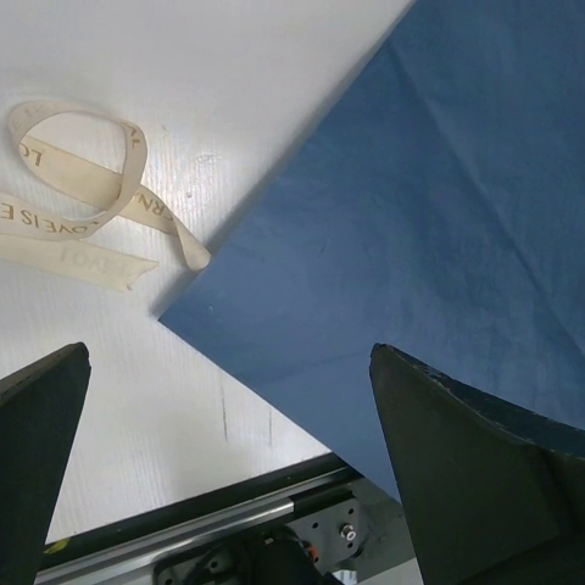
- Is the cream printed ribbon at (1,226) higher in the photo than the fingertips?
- Yes.
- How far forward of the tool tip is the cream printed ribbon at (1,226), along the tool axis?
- 10.5 centimeters along the approach axis.
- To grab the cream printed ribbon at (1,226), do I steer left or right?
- Going by the photo, left.
